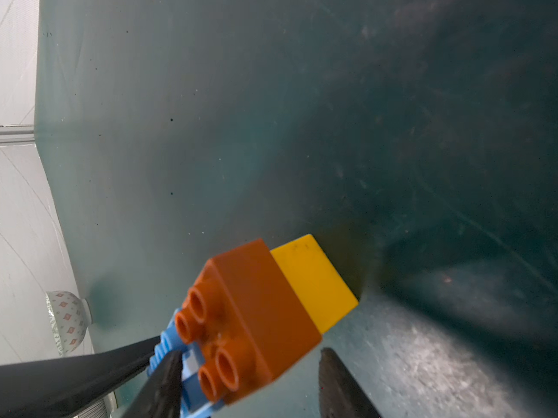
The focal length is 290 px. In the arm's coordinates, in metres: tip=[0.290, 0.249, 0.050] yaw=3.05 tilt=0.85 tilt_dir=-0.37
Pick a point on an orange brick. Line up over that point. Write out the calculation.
Orange brick: pixel (253, 321)
Where the gripper would land: (242, 369)
Error right in the image ≈ 0.012 m
Error up in the image ≈ 0.027 m
Image right, in the arm's axes = (cos(yaw), sin(yaw)) = (cos(3.05), sin(3.05)) = (-0.996, 0.091)
Image up, in the arm's axes = (-sin(yaw), cos(yaw)) = (-0.091, -0.996)
Move = error right × image right + error up × image up = 0.012 × (-0.996, 0.091) + 0.027 × (-0.091, -0.996) = (-0.014, -0.026) m
Goal = tip + move = (0.290, 0.249) + (-0.014, -0.026) = (0.276, 0.223) m
Length of the move = √((-0.014)² + (-0.026)²) = 0.030 m
Lined up before the move (within 0.02 m)? 0.030 ≥ 0.02, so no
